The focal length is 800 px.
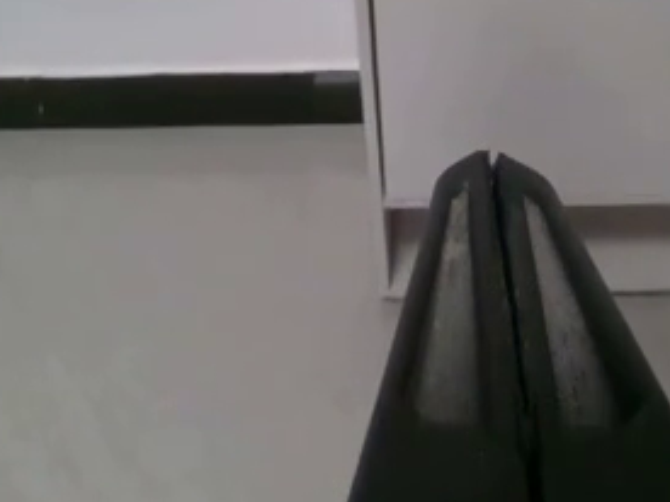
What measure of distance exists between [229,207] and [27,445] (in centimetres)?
24.4

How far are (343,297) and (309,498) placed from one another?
0.535 ft

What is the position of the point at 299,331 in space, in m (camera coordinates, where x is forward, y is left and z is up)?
(0.631, 0.027, -0.062)

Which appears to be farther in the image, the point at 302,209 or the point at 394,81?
the point at 302,209

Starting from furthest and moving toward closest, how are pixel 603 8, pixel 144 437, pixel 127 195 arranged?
pixel 127 195
pixel 144 437
pixel 603 8

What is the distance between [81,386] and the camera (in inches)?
24.42

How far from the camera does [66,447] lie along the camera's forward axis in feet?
1.944

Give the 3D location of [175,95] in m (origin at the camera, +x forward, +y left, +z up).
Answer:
(0.740, 0.145, 0.144)

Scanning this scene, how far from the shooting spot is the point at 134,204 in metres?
0.717

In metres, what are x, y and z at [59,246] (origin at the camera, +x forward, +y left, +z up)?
(0.698, 0.232, 0.005)

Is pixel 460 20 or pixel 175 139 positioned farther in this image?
pixel 175 139

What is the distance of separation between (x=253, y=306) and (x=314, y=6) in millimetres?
259

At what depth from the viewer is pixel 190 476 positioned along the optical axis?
56.9 cm

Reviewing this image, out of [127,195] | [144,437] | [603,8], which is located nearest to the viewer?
[603,8]

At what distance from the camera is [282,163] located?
73.0cm

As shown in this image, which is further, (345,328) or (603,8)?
(345,328)

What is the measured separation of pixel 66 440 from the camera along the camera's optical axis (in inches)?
23.43

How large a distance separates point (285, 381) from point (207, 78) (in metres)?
0.293

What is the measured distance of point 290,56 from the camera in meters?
0.711

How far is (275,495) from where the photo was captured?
1.820ft

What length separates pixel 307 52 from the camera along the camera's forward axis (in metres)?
0.706

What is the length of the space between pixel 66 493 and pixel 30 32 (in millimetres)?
392

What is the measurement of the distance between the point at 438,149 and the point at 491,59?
7.5 centimetres
